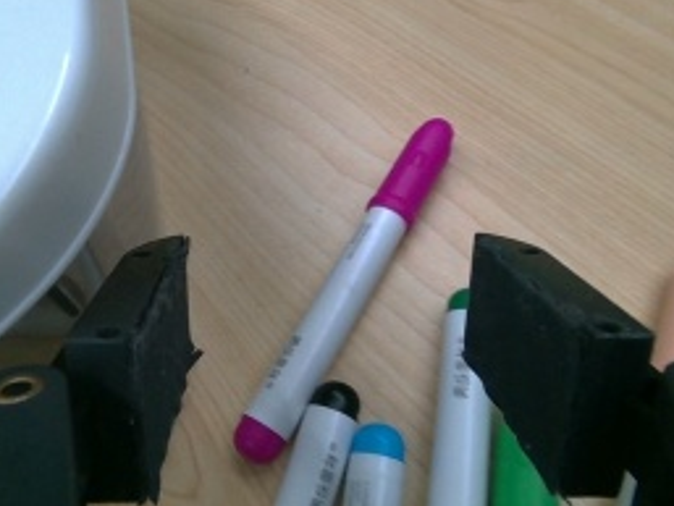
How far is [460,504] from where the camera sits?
0.150m

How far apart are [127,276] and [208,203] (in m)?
0.133

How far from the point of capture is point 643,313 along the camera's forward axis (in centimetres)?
19.2

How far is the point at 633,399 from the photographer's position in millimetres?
74

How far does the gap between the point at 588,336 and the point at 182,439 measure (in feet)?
0.439

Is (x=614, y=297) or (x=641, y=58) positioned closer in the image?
(x=614, y=297)

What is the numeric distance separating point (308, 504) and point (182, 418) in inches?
1.94

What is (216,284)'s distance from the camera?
196 mm

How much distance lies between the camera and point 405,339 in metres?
0.187

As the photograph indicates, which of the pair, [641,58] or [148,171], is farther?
[641,58]

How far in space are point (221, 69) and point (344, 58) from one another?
0.179 feet

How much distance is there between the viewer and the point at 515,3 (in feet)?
0.872

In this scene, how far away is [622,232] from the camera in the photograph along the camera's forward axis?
20.6 centimetres

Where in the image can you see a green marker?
(512, 499)

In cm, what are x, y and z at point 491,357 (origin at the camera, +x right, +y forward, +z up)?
(2.4, 9.4, -1.7)

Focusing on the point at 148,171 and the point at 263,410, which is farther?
the point at 148,171

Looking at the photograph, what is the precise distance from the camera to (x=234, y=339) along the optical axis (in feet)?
0.613

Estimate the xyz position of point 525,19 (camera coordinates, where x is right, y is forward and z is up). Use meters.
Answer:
(0.084, 0.261, 0.105)
